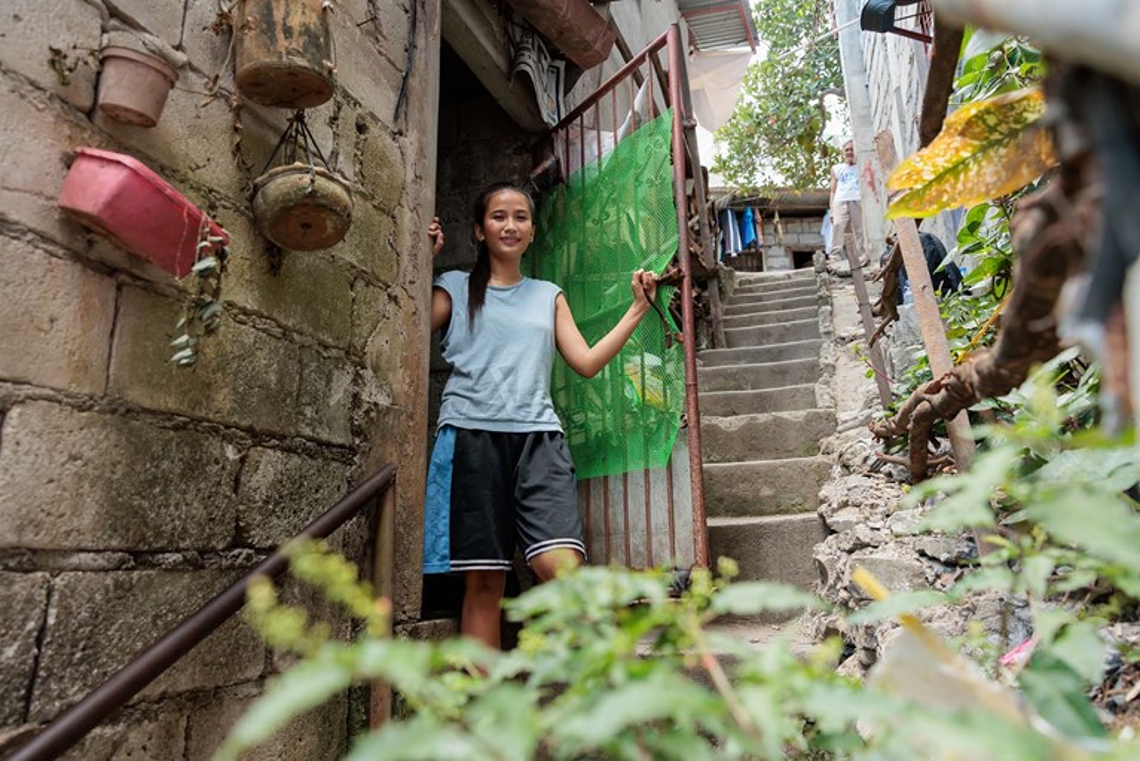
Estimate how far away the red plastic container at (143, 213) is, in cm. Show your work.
Edges: (74, 153), (228, 243)
Actual size ≈ 32.7 cm
Size in the image = √((228 - 74)² + (243 - 153)²) = 178 px
Focal length ≈ 740 px
Depth = focal length · actual size / size in the image = 740 · 32.7 / 178 = 135.9 cm
